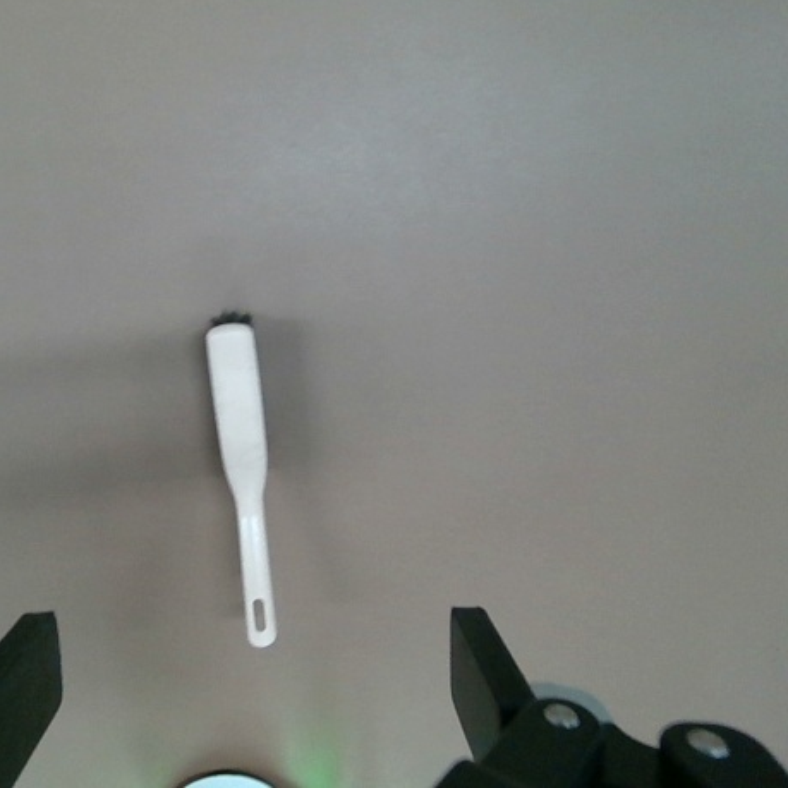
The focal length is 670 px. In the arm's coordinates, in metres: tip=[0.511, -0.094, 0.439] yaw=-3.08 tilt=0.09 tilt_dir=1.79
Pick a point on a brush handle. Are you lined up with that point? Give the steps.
Brush handle: pixel (251, 517)
Going straight down, the gripper lands at: (275, 346)
Error right in the picture ≈ -0.023 m
Error up in the picture ≈ -0.141 m
Picture right, in the arm's axes = (cos(yaw), sin(yaw)) = (cos(-3.08), sin(-3.08)) = (-0.998, -0.062)
Picture up, in the arm's axes = (-sin(yaw), cos(yaw)) = (0.062, -0.998)
Move = error right × picture right + error up × picture up = -0.023 × (-0.998, -0.062) + (-0.141) × (0.062, -0.998) = (0.014, 0.142) m
New position = tip + move = (0.511, -0.094) + (0.014, 0.142) = (0.525, 0.048) m
Length of the move = √(0.014² + 0.142²) = 0.143 m
Lined up (within 0.02 m)? 0.143 ≥ 0.02, so no
